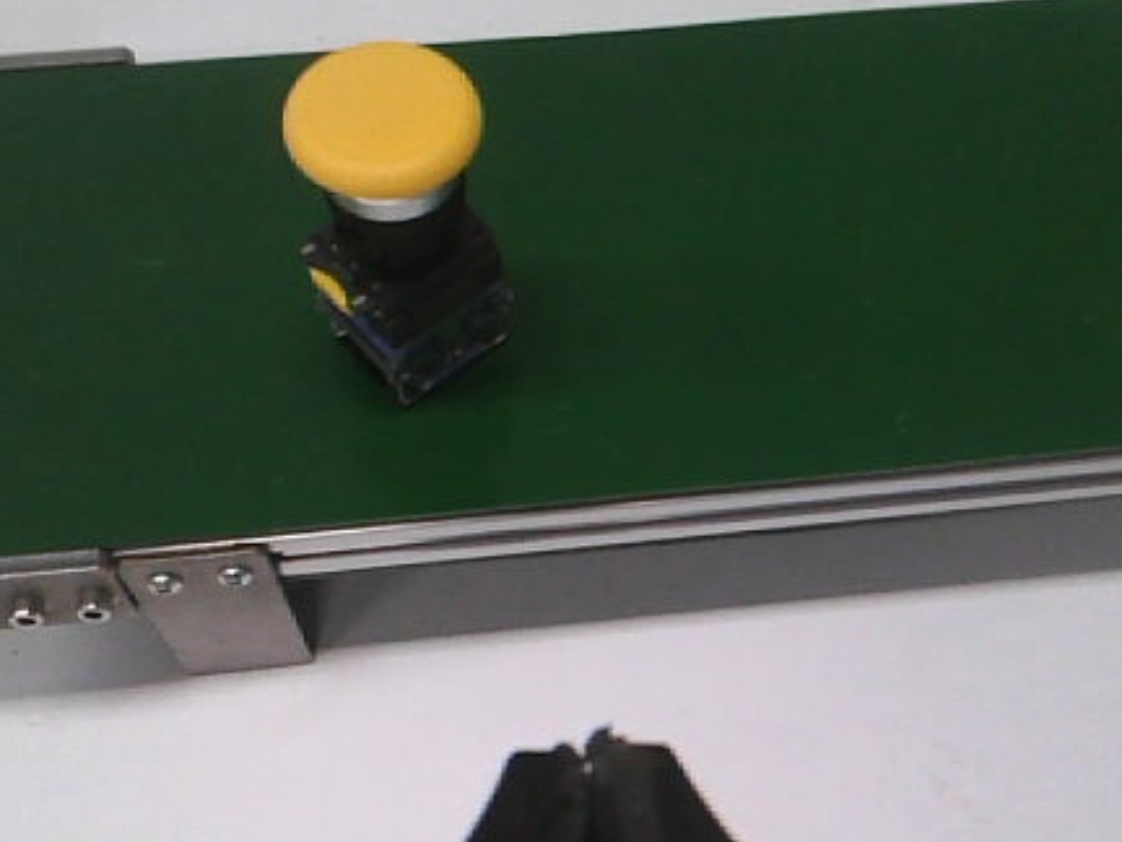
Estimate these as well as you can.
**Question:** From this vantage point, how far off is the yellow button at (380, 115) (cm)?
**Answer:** Close to 25.0 centimetres.

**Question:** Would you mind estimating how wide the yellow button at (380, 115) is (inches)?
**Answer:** Roughly 1.5 inches.

